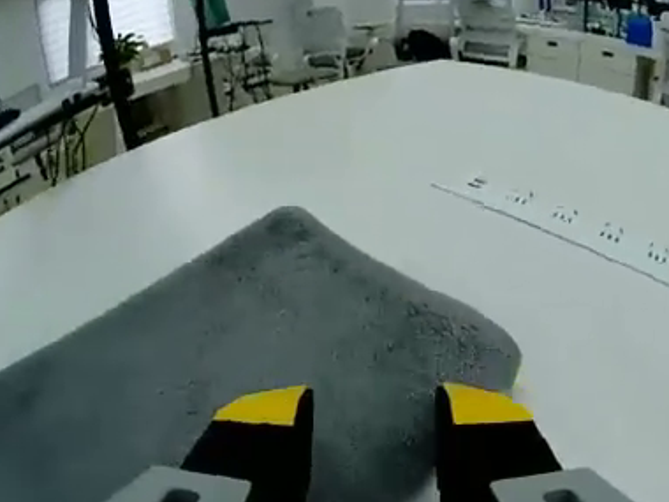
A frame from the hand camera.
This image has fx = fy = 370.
How far away does the surface at x=340, y=464 sit from the point where this was shot? Tell me briefly. The depth is 12.1 centimeters.
In this image, which is closer: the surface at x=509, y=284 or the surface at x=331, y=342? Tell me briefly. The surface at x=331, y=342, I think.
Check which of the surface at x=330, y=110 and the surface at x=458, y=161 is farther from the camera. Tell me briefly. The surface at x=330, y=110 sits farther back.
quick check: the surface at x=523, y=51 or the surface at x=375, y=407 closer to cam? Tell me briefly. I'd say the surface at x=375, y=407.
dist the surface at x=330, y=110 to the surface at x=340, y=464? Tell me briefly. ~52.5 centimeters
Estimate the true distance between the surface at x=331, y=342 and the surface at x=458, y=161. Tell me briefly. Close to 26.0 centimeters.
